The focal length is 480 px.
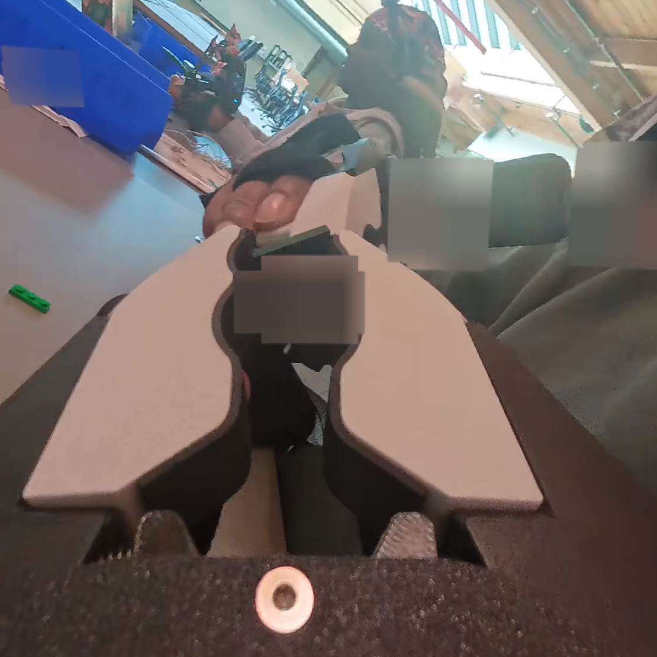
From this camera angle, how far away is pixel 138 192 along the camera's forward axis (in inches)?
20.95

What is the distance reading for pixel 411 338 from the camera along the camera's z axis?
0.092 m

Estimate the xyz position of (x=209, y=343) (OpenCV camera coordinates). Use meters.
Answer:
(-0.022, 0.002, 0.087)

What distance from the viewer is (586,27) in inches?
176.23

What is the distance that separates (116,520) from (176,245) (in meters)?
0.472

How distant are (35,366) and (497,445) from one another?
0.861 feet

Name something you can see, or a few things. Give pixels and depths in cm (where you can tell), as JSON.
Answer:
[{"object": "blue bin", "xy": [20, 22], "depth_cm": 48.0}, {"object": "small dark green plate", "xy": [302, 241]}]

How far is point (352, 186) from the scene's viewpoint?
0.591 ft

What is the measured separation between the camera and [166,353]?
84mm

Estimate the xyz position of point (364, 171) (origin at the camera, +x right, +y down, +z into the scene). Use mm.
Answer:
(15, -68, 199)

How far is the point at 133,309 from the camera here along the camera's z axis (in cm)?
9.3

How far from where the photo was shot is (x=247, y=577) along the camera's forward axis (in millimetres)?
54

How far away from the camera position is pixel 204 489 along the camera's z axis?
7.2cm
